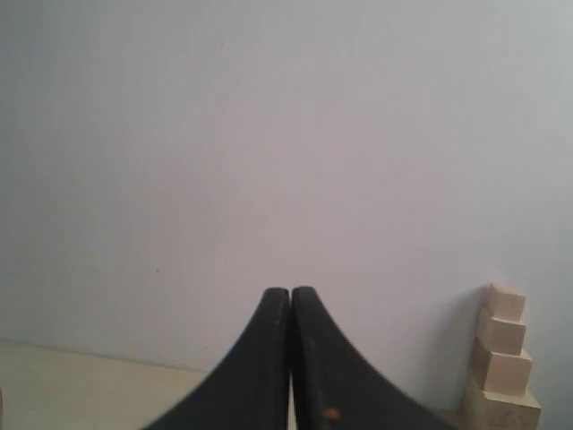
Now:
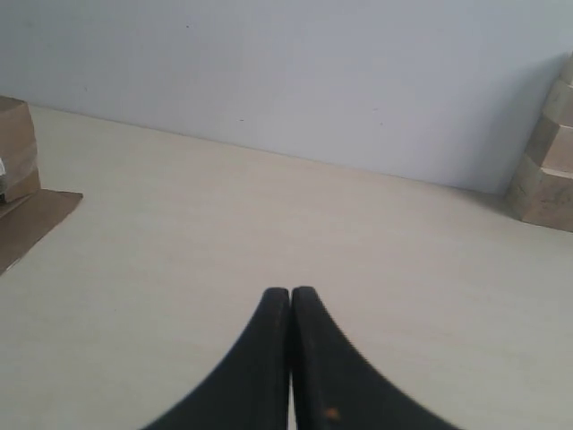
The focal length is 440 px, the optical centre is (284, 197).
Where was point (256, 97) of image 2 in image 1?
[220, 323]
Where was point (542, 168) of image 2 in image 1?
[483, 392]
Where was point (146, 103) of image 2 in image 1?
[116, 332]
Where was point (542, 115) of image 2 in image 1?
[476, 337]
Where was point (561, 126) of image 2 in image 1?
[492, 353]
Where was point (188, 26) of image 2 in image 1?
[159, 266]
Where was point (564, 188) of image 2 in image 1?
[507, 412]
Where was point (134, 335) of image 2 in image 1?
out of view
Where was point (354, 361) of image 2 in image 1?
on the gripper
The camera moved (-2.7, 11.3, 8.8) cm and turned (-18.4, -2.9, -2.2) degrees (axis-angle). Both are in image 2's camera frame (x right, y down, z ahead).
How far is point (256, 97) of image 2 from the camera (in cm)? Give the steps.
Match in image 1: (220, 323)
Lens distortion: small
Without the rotation = (220, 323) rotated by (18.4, 2.9, 2.2) degrees = (243, 176)
Disparity in y = 176 - 97 = 79 px
Pixels from centre = 176 - 197 = -21 px
Depth = (focal length * move down - pixels from centre * move ahead) / disparity = (440 * 11.3 - (-21) * 8.8) / 79 = (4972 - (-184.8)) / 79 = 5156.8 / 79 = 65.3 cm
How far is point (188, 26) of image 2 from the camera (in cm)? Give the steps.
Match in image 1: (159, 266)
Lens distortion: small
Without the rotation = (159, 266) rotated by (18.4, 2.9, 2.2) degrees = (183, 119)
Disparity in y = 119 - 26 = 93 px
Pixels from centre = 119 - 197 = -78 px
Depth = (focal length * move down - pixels from centre * move ahead) / disparity = (440 * 11.3 - (-78) * 8.8) / 93 = (4972 - (-686.4)) / 93 = 5658.4 / 93 = 60.8 cm
